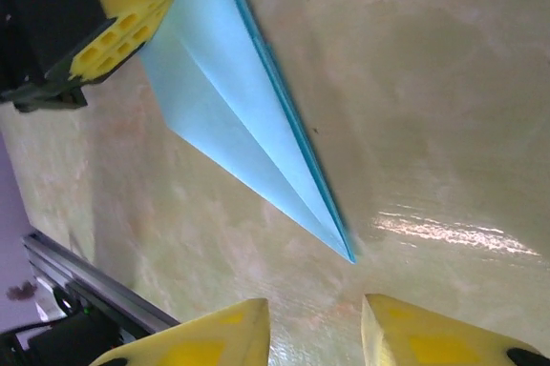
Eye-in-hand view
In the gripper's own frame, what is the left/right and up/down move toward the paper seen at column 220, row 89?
Left: 4.4cm / up: 3.2cm.
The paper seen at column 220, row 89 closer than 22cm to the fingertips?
Yes.
